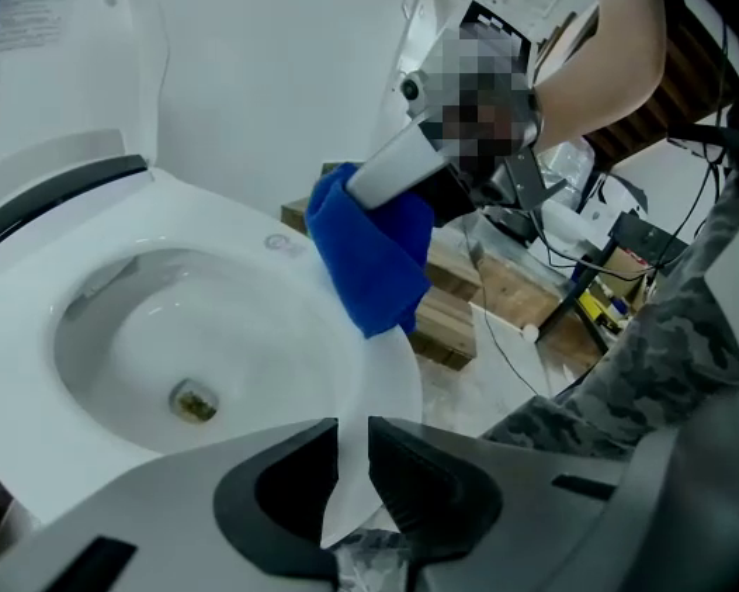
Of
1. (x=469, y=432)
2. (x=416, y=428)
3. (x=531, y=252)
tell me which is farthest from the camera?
(x=531, y=252)

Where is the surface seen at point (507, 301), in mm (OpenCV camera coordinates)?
(767, 23, 1077)

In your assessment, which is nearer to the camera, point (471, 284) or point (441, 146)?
point (441, 146)

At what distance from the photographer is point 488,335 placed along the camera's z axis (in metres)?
1.000

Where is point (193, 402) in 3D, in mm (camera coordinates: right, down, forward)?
(-315, 189, 283)

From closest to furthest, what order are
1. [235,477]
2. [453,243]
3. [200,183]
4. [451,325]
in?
[235,477] < [200,183] < [451,325] < [453,243]

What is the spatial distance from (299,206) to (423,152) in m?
1.055

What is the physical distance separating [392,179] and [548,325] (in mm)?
1427

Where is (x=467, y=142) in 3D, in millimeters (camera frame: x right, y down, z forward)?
(58, -90, 106)

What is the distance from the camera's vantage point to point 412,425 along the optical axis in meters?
0.092

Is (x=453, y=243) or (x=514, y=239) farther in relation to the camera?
(x=514, y=239)

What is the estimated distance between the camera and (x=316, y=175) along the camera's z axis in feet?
3.753

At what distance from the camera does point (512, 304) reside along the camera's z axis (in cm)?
107.6

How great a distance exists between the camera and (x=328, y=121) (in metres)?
0.984

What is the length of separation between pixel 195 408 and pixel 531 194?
20.95 inches

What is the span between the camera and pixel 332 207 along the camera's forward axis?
11.2cm

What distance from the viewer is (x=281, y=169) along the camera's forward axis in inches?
33.23

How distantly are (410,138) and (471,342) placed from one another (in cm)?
77.4

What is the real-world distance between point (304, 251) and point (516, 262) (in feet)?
4.183

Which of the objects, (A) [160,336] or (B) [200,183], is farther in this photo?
(B) [200,183]

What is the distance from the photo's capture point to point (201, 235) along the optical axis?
0.207m

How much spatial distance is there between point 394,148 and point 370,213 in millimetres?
40

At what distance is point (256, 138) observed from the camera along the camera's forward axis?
621 mm
